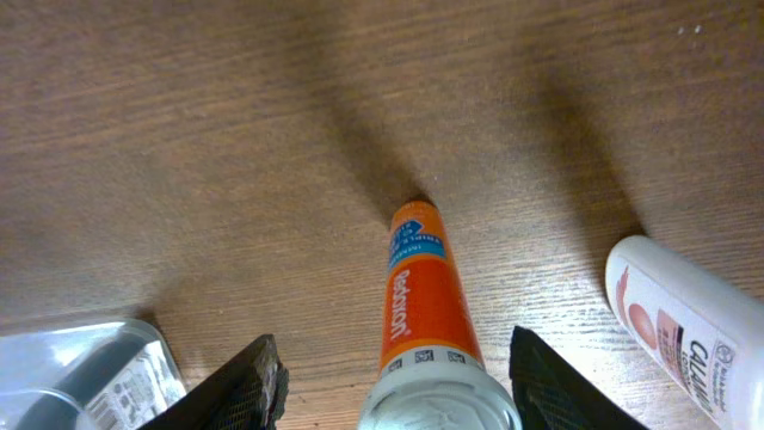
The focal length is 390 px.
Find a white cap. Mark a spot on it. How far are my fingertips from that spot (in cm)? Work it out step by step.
Where the fingertips would meet: at (377, 356), depth ≈ 9.5 cm
White cap: at (444, 395), depth ≈ 7.5 cm
Ahead = object depth - fingertip depth = 7.5 - 9.5 = -2.0 cm
Right of the fingertips ≈ 1.3 cm
Down from the fingertips ≈ 0.1 cm
Straight-line distance = √(ahead² + right² + down²) = √((-2.0)² + 1.3² + 0.1²) = 2.4 cm
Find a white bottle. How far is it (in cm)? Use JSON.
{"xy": [694, 320], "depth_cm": 14.3}
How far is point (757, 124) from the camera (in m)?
0.183
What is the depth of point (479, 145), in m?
0.194
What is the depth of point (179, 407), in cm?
6.0
